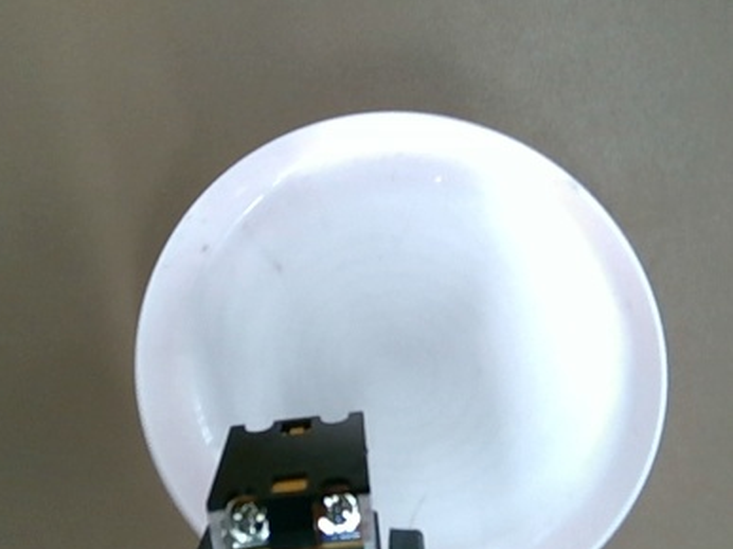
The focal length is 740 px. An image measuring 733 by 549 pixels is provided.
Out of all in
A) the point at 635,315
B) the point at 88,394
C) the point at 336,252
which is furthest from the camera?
the point at 88,394

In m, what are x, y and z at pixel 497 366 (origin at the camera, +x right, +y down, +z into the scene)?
(0.046, 0.033, 0.259)

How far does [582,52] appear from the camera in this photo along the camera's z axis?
9.73 inches

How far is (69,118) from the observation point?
0.276m

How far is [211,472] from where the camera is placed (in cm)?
27.6

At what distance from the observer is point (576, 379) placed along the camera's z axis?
25.3 centimetres

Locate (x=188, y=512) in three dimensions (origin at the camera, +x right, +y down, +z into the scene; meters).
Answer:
(-0.066, 0.089, 0.270)

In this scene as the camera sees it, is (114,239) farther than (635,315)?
Yes

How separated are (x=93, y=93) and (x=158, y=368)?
0.104m

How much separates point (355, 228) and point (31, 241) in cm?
12.8

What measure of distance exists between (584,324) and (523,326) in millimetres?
20

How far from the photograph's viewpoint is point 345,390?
268mm

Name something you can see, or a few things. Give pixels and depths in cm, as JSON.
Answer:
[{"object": "orange switch", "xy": [298, 529], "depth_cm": 12.1}]

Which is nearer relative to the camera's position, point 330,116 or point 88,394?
point 330,116

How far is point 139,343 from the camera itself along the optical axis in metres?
0.267

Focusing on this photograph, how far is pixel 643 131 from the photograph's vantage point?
247 mm

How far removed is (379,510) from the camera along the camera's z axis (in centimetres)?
27.0

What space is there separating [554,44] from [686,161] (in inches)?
2.34
